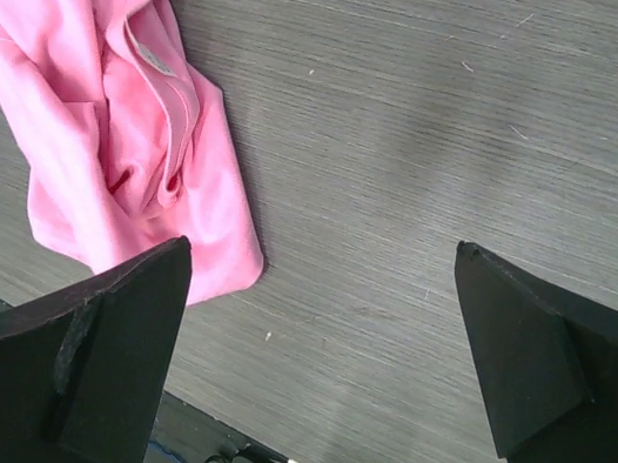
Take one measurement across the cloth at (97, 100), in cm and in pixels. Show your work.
True span ≈ 12.6 cm
Edges: (11, 128), (195, 69)
Span in the image = √((195 - 11)² + (128 - 69)²) = 193 px
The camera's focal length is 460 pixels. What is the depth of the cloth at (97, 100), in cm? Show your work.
Distance = focal length · true span / span in the image = 460 · 12.6 / 193 = 30.0 cm
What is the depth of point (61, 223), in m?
0.36
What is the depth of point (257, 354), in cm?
34.9
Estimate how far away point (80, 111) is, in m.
0.28
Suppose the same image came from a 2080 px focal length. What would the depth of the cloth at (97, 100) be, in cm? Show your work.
Distance = focal length · true span / span in the image = 2080 · 12.6 / 193 = 135.8 cm
